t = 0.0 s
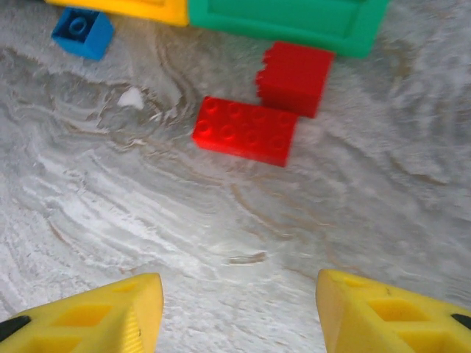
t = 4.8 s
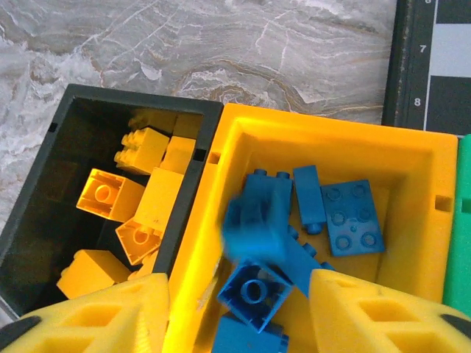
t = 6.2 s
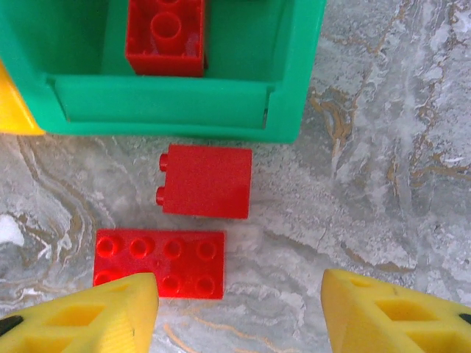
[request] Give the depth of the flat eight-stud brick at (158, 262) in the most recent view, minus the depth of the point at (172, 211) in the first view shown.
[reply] -2.4 inches
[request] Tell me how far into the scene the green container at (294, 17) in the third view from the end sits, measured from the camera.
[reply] Approximately 6.9 inches
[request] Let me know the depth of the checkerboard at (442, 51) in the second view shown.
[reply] Approximately 7.3 inches
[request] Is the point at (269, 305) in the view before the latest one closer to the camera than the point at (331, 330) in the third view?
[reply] No
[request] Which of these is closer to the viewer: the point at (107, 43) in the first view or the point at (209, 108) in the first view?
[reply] The point at (209, 108) in the first view
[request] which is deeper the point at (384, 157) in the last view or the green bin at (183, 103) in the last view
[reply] The point at (384, 157) in the last view
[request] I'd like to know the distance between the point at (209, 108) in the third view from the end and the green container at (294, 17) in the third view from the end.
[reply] Approximately 3.0 inches
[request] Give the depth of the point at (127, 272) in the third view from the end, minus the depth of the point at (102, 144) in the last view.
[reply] 1.0 inches
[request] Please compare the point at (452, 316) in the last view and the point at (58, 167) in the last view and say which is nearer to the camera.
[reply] The point at (452, 316) in the last view
